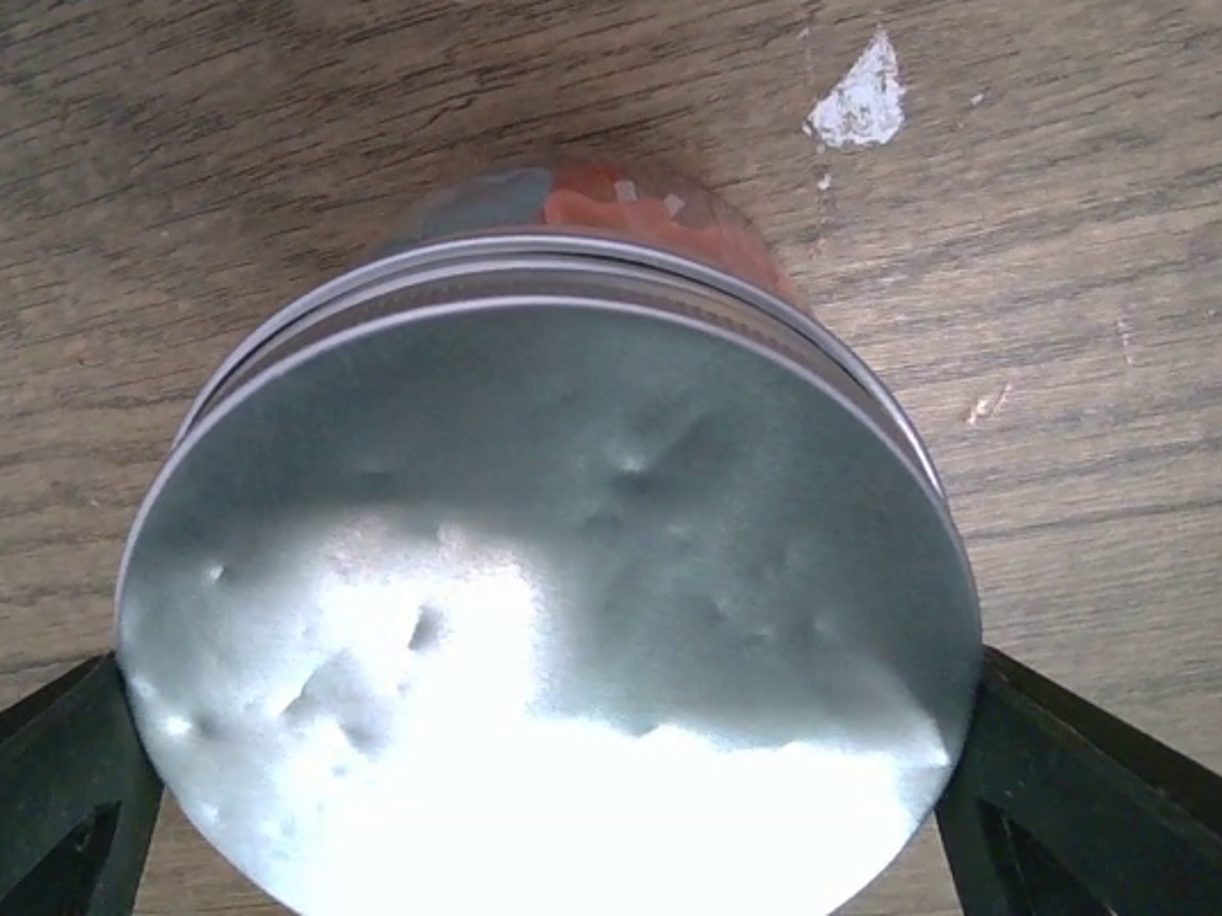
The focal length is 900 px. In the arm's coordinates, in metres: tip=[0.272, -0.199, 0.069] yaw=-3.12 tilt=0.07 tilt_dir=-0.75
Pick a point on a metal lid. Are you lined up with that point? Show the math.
Metal lid: at (537, 597)
Going straight down, the gripper lands at: (544, 701)
Gap right in the picture ≈ -0.001 m
Gap up in the picture ≈ 0.021 m
Picture right, in the arm's axes = (cos(yaw), sin(yaw)) = (cos(-3.12), sin(-3.12)) = (-1.000, -0.022)
Picture up, in the arm's axes = (-sin(yaw), cos(yaw)) = (0.022, -1.000)
Move = gap right × picture right + gap up × picture up = -0.001 × (-1.000, -0.022) + 0.021 × (0.022, -1.000) = (0.001, -0.021) m
Goal = tip + move = (0.272, -0.199) + (0.001, -0.021) = (0.273, -0.220) m
Length of the move = √(0.001² + (-0.021)²) = 0.021 m
Lined up (within 0.02 m)? 0.021 ≥ 0.02, so no
